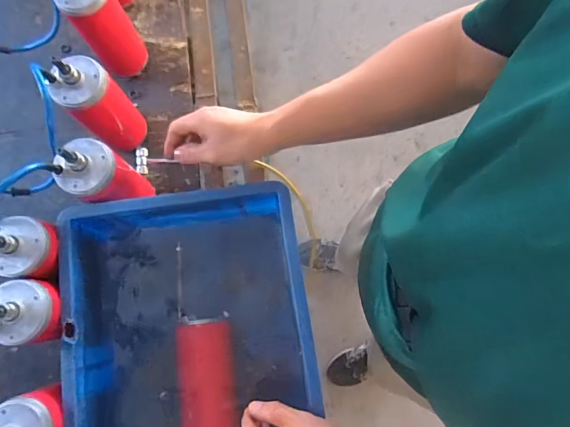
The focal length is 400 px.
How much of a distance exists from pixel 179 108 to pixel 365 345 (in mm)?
927

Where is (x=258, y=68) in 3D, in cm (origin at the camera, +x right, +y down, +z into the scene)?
(-10.3, -55.9, 154.6)

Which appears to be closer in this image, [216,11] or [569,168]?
[569,168]

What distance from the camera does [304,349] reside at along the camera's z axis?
47.7 centimetres

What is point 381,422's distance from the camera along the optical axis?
1247 mm

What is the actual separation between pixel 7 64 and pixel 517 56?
2.468 feet

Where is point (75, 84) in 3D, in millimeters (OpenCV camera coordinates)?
(-268, -166, 514)

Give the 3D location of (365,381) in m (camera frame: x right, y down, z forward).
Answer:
(0.262, 0.550, 1.308)

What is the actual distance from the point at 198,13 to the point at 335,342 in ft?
3.515

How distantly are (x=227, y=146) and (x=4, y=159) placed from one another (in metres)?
0.443

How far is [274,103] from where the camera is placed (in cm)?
153.3

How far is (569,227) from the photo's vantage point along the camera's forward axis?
0.703ft

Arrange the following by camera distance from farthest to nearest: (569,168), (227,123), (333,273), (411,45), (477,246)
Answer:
(333,273) → (227,123) → (411,45) → (477,246) → (569,168)

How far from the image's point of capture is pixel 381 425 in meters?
1.240

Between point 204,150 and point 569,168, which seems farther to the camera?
point 204,150

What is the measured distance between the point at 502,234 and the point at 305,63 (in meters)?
1.461

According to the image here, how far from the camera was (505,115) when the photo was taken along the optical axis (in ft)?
0.859

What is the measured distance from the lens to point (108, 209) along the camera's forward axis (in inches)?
20.10

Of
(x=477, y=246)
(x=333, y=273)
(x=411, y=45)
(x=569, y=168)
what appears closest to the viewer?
(x=569, y=168)

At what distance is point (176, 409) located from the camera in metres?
0.521

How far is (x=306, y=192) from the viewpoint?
1409 millimetres

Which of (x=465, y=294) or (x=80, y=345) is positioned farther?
(x=80, y=345)

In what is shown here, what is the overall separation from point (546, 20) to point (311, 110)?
0.799ft
